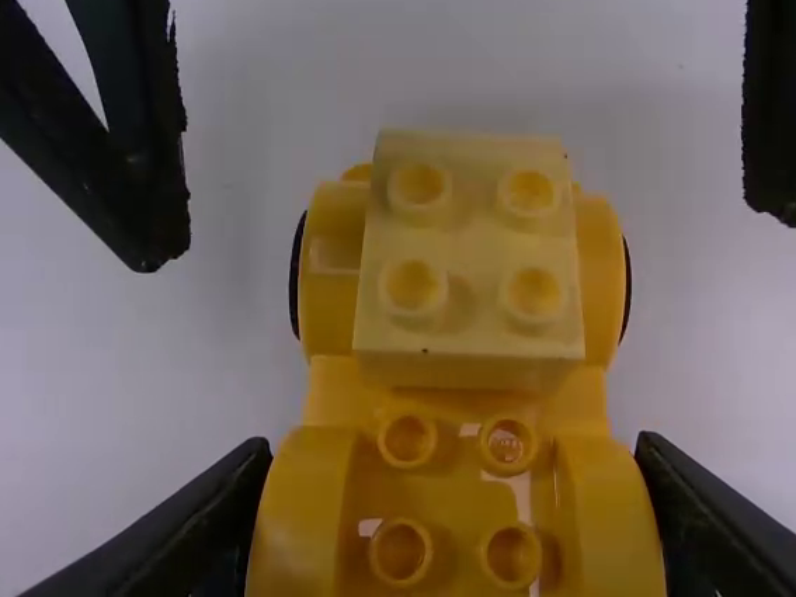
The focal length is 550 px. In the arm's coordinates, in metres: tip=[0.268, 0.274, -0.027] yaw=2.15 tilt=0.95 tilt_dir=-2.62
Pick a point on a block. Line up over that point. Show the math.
Block: pixel (469, 274)
Going straight down, the gripper lands at: (455, 468)
Offset right in the picture ≈ 0.000 m
Offset up in the picture ≈ 0.022 m
Picture right, in the arm's axes = (cos(yaw), sin(yaw)) = (cos(2.15), sin(2.15)) = (-0.547, 0.837)
Picture up, in the arm's axes = (-sin(yaw), cos(yaw)) = (-0.837, -0.547)
Move = offset right * picture right + offset up * picture up = 0.000 * (-0.547, 0.837) + 0.022 * (-0.837, -0.547) = (-0.018, -0.012) m
New position = tip + move = (0.268, 0.274) + (-0.018, -0.012) = (0.250, 0.262) m
Distance to move = sqrt((-0.018)^2 + (-0.012)^2) = 0.022 m
Lined up already (within 0.02 m)? 0.022 >= 0.02, so no
